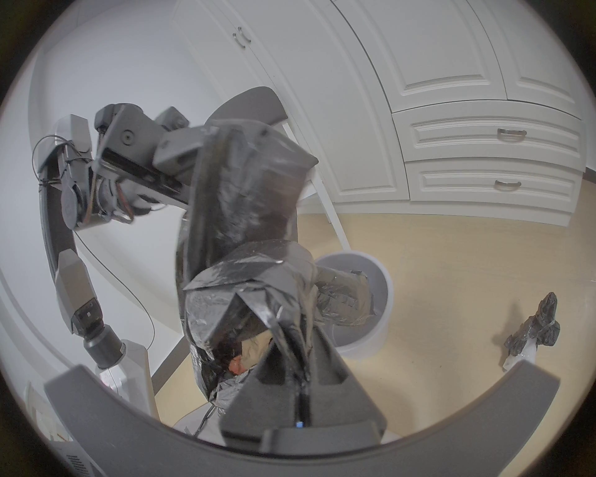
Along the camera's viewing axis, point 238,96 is 0.532 m out.
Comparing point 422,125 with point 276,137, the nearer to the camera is point 276,137.
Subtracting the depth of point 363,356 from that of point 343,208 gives 0.542 m.
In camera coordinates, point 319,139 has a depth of 0.651 m.
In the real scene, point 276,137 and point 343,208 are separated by 0.873 m, point to point.
